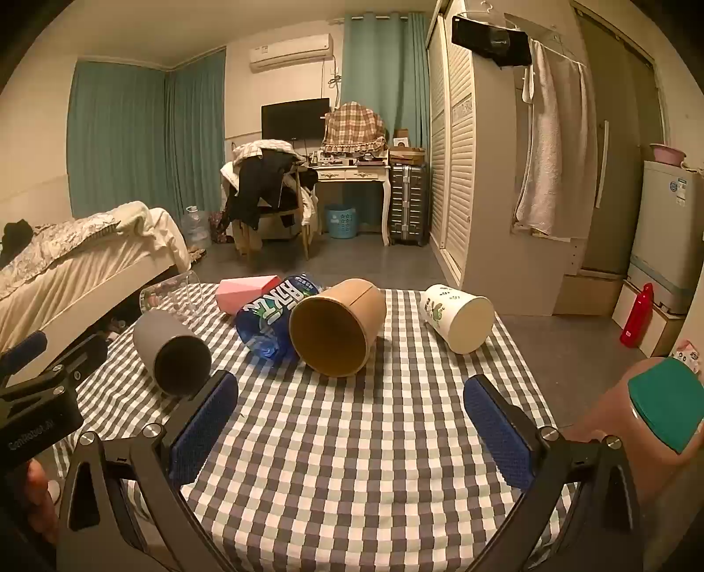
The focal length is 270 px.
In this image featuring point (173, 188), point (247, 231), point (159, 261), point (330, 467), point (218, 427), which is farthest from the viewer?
point (173, 188)

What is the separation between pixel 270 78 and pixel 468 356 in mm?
3164

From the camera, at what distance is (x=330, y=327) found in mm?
317

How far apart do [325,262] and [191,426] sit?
1966 millimetres

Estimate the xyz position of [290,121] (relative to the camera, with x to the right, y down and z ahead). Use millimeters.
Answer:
(-618, -1764, 2283)

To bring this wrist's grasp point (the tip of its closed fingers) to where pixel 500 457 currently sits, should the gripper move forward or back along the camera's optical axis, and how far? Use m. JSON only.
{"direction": "back", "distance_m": 0.063}

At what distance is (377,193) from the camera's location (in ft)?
7.951

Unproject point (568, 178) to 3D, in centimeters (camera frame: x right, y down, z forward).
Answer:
(100.2, -54.2, 86.8)

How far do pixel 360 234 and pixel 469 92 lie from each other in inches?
69.23

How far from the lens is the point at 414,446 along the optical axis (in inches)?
7.62

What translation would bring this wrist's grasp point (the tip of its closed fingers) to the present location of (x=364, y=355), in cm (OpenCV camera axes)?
(1.1, 1.9, 12.1)

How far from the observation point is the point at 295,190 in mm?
1767

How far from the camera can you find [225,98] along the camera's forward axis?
2264mm

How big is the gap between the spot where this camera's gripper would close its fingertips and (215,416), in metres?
0.070

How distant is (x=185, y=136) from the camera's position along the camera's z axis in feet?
8.273

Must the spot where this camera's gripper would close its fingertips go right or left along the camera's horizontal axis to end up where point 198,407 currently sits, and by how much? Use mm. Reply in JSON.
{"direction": "left", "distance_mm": 50}

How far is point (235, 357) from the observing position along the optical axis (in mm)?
295

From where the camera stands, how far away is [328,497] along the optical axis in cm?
15.5

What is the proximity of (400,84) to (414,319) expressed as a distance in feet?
8.726

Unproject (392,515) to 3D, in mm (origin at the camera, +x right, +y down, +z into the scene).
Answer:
(28, 151, 139)

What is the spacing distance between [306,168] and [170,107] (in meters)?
2.555

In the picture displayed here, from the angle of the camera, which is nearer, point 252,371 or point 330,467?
point 330,467

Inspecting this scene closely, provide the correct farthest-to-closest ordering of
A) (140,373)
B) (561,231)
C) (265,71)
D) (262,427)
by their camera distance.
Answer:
(265,71) > (561,231) > (140,373) > (262,427)

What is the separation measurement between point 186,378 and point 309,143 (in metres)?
2.684

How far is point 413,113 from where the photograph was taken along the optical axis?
2123mm

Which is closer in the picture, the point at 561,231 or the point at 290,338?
the point at 290,338

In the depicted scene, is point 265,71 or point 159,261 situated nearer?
point 159,261
